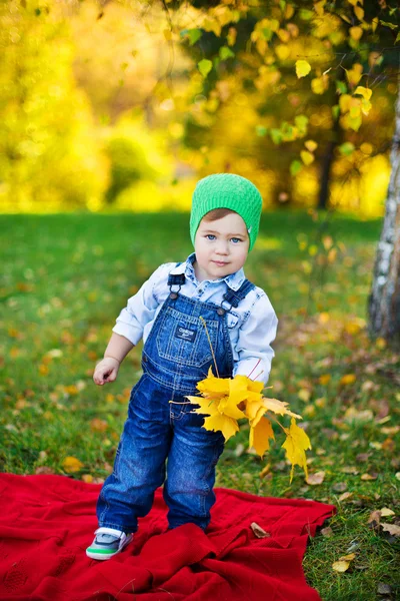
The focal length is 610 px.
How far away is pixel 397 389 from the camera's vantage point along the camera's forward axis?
4.21 m

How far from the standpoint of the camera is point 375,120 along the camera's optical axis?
38.9 ft

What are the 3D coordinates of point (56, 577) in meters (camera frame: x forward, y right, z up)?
(2.34, -0.55, -1.06)

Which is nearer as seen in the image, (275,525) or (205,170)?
(275,525)

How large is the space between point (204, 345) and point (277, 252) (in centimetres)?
677

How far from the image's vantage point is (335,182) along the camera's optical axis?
663 inches

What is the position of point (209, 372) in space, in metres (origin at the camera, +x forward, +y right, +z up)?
(2.19, 0.03, -0.26)

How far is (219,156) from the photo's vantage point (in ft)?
55.7

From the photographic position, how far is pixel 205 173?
16797mm

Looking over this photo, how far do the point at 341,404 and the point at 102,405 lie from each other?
1637 millimetres

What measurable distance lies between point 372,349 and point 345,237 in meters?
5.93

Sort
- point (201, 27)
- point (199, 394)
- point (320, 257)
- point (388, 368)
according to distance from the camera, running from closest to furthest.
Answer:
point (199, 394), point (201, 27), point (388, 368), point (320, 257)

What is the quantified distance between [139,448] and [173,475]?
184mm

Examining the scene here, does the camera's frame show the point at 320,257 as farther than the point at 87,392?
Yes

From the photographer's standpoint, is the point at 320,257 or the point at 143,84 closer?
the point at 320,257

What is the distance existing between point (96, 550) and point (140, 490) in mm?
288

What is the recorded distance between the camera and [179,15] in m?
4.23

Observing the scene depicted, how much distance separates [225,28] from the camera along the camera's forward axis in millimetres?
5031

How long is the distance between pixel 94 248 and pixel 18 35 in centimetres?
908

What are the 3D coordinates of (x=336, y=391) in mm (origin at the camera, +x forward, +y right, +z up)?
(4312, 961, -637)

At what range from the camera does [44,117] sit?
1733cm

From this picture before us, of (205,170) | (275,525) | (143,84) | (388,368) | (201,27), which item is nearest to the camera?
(275,525)

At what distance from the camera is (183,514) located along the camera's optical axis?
2611mm
